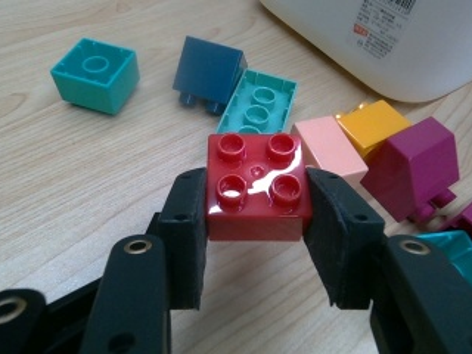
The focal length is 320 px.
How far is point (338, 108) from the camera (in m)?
0.193
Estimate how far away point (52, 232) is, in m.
0.135
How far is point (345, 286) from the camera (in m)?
0.075
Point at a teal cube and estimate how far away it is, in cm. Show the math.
Pixel: (95, 73)
Opposite edges: (86, 108), (104, 43)
Size in the image = √((104 − 86)² + (108 − 43)²) = 67 px
Actual size ≈ 3.7 cm
Depth = focal length × actual size ÷ size in the image = 320 × 3.7 ÷ 67 = 17.7 cm
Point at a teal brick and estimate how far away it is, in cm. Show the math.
Pixel: (258, 103)
Opposite edges: (231, 99), (288, 115)
Size in the image = √((288 − 231)² + (115 − 99)²) = 59 px
Actual size ≈ 3.2 cm
Depth = focal length × actual size ÷ size in the image = 320 × 3.2 ÷ 59 = 17.4 cm
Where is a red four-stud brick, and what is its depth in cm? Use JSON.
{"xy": [255, 189], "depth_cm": 9.6}
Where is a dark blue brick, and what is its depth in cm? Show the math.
Pixel: (208, 70)
Opposite edges: (177, 67), (237, 83)
Size in the image = √((237 − 177)² + (83 − 67)²) = 62 px
Actual size ≈ 3.3 cm
Depth = focal length × actual size ÷ size in the image = 320 × 3.3 ÷ 62 = 17.0 cm
